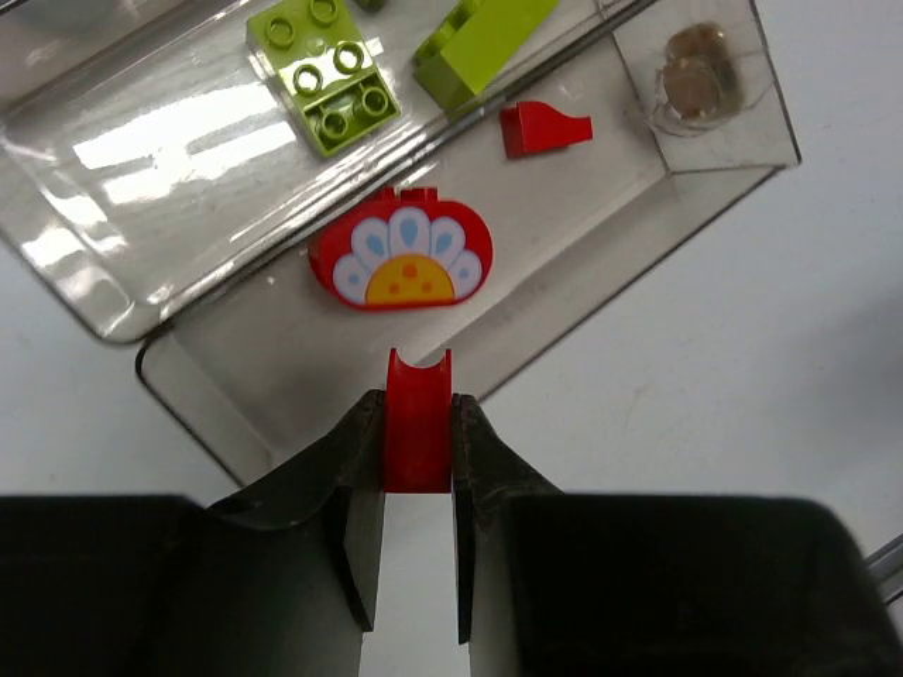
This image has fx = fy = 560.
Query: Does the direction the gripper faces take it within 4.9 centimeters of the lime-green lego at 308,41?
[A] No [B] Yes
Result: A
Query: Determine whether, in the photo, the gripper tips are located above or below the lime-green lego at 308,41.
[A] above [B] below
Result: B
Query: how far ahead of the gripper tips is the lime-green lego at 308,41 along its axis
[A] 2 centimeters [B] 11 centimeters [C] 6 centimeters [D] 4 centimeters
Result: B
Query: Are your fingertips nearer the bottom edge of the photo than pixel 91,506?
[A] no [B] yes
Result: A
